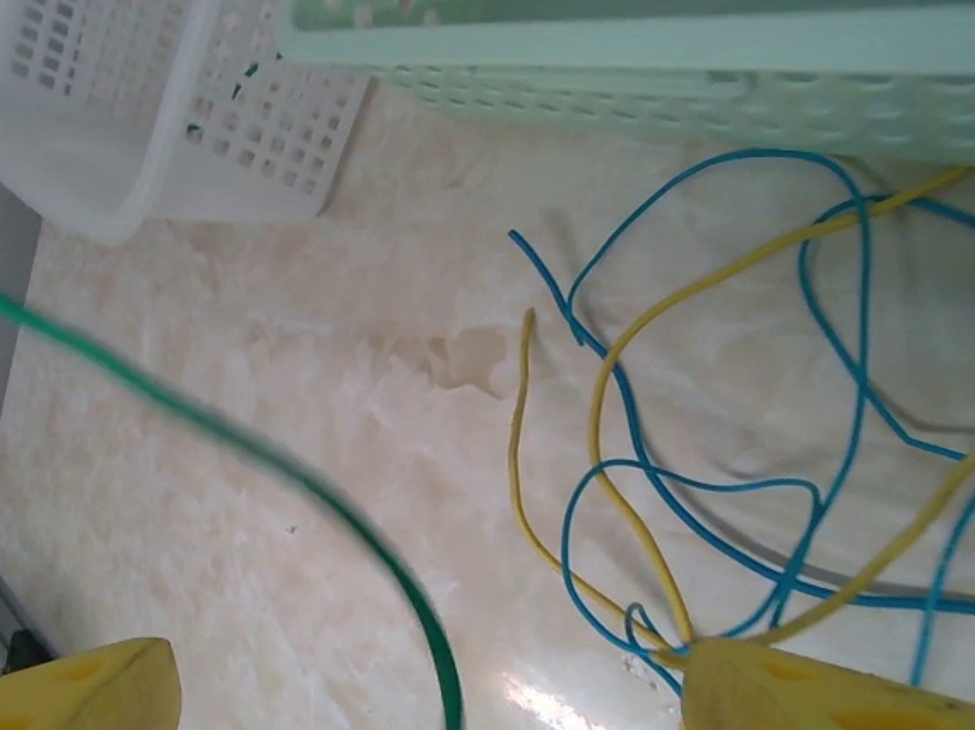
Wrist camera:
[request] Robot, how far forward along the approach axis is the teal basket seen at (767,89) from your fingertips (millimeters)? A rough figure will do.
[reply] 110 mm.
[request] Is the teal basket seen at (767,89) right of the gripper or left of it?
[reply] Right.
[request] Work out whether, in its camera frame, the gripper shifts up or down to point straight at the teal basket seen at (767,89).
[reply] Up.
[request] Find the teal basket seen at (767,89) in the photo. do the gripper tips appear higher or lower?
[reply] Lower.
